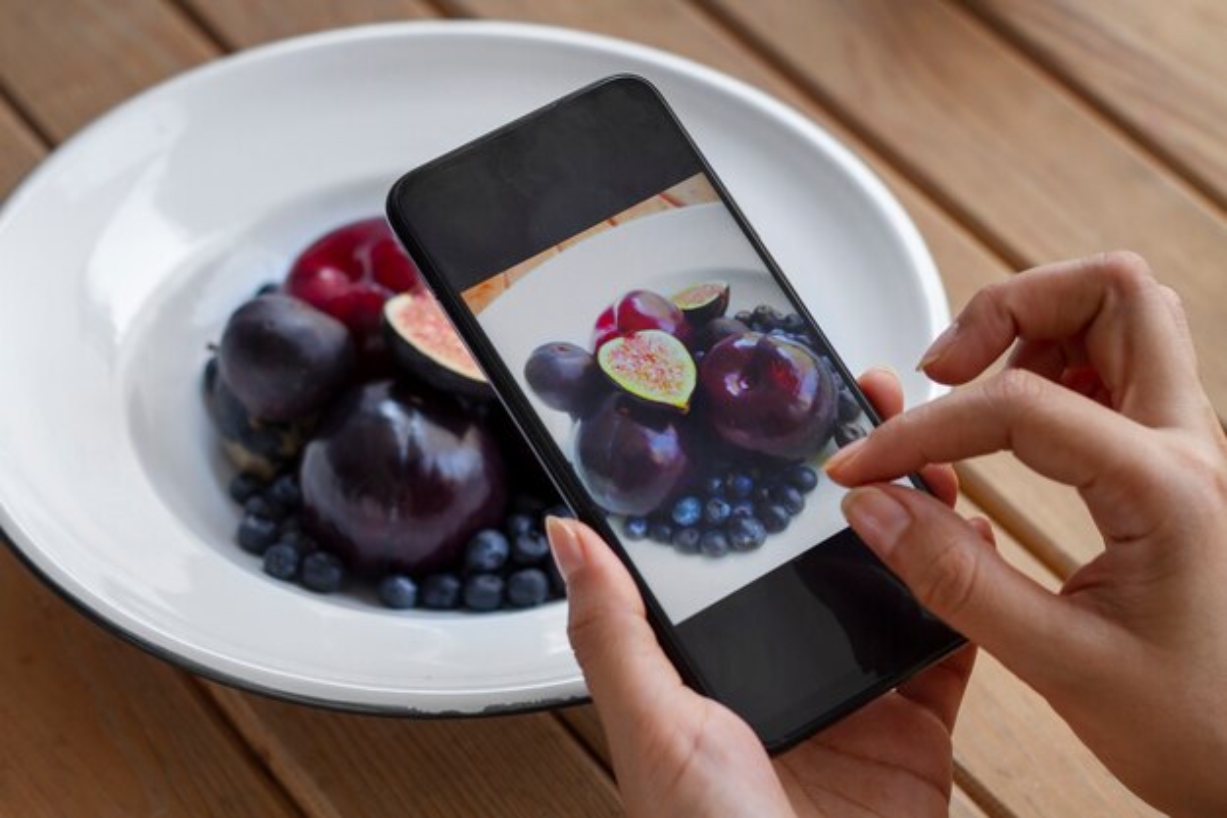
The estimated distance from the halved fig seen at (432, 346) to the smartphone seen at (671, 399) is 11.0 cm.
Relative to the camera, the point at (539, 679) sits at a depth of 58.1 cm.
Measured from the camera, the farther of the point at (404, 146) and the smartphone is the point at (404, 146).
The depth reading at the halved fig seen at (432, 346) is 65.3 cm.
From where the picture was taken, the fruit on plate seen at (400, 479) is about 63.6 cm away.
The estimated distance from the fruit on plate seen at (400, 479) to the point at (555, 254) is 9.4 cm.
